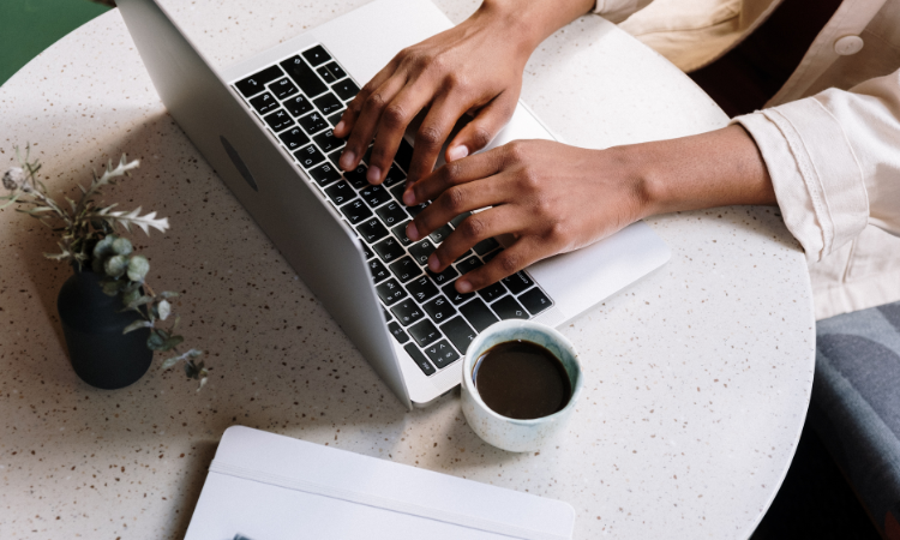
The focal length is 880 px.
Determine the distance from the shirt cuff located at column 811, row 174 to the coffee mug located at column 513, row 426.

They're about 31.4 centimeters apart.

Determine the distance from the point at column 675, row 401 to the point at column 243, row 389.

They're about 29.7 centimeters apart.

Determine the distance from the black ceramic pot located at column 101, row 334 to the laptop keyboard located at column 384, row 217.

They're about 22.0 centimeters apart.

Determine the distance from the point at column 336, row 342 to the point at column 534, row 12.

They're about 34.1 centimeters apart.

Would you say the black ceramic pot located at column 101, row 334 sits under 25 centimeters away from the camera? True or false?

False

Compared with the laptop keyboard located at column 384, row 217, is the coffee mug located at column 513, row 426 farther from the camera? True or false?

False

